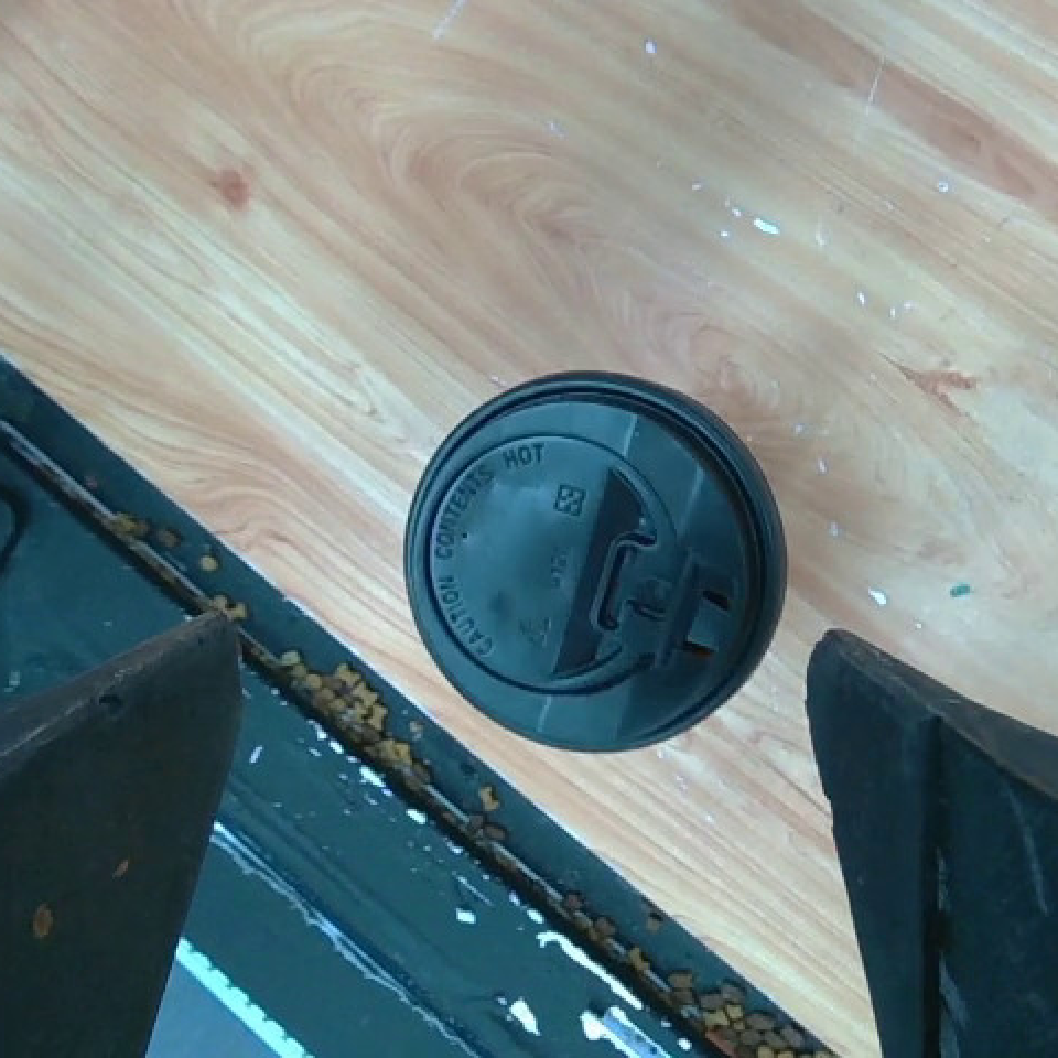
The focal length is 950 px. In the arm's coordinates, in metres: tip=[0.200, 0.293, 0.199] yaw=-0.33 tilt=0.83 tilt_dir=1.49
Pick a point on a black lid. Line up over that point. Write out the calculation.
Black lid: at (598, 560)
Going straight down, the gripper lands at: (609, 581)
Offset right in the picture: about -0.003 m
Offset up in the picture: about 0.004 m
Picture right, in the arm's axes = (cos(yaw), sin(yaw)) = (cos(-0.33), sin(-0.33)) = (0.946, -0.324)
Picture up, in the arm's axes = (-sin(yaw), cos(yaw)) = (0.324, 0.946)
Move = offset right * picture right + offset up * picture up = -0.003 * (0.946, -0.324) + 0.004 * (0.324, 0.946) = (-0.002, 0.005) m
New position = tip + move = (0.200, 0.293) + (-0.002, 0.005) = (0.198, 0.298) m
Length of the move = sqrt((-0.002)^2 + 0.005^2) = 0.005 m
Lined up before moving (within 0.02 m)? 0.005 < 0.02, so yes
